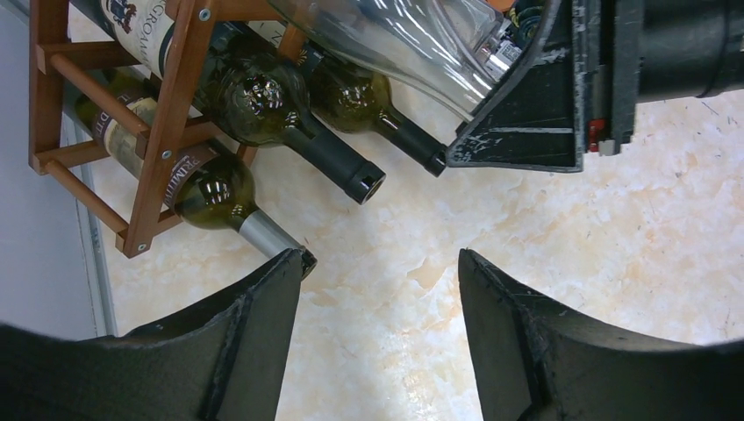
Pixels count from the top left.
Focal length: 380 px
- Moving the wine rack at <60, 57> toward the wine bottle at <210, 190>: up or down, as seen in the picture?
A) down
B) up
- A)
- In the photo, is the wine rack at <60, 57> right or left of the wine bottle at <210, 190>?
A) left
B) right
- A)
